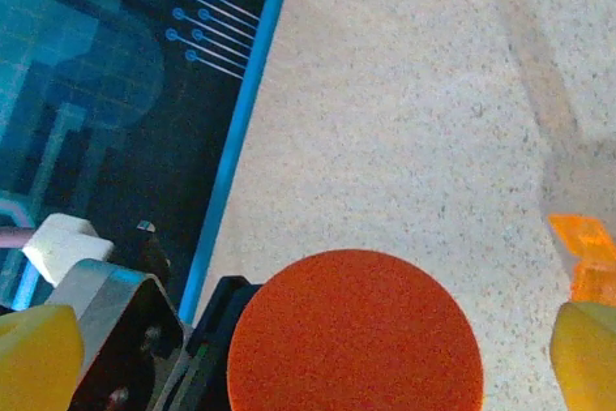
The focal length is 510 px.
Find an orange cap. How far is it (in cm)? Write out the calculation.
Position in the image: (355, 351)
Edges: (230, 349), (478, 349)
Size in the image = 478 − 230 = 248 px
True size ≈ 4.4 cm
Depth = focal length × true size / size in the image = 510 × 4.4 / 248 = 9.0 cm
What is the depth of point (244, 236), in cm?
66.4
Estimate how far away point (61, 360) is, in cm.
8.7
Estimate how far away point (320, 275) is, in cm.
10.0
